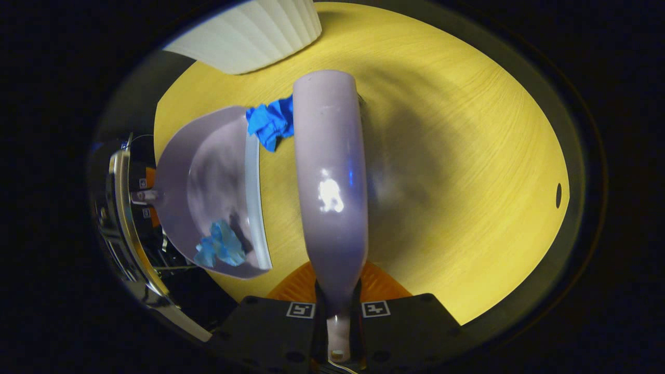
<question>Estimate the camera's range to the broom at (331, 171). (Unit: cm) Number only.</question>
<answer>7.3</answer>
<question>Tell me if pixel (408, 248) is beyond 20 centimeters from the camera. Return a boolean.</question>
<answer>False</answer>
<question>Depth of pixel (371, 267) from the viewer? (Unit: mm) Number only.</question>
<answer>106</answer>
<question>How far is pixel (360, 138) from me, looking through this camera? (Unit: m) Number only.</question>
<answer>0.078</answer>
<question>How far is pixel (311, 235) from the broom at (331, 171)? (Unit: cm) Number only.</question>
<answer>3.8</answer>
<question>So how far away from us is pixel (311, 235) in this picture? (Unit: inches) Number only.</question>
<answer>3.2</answer>
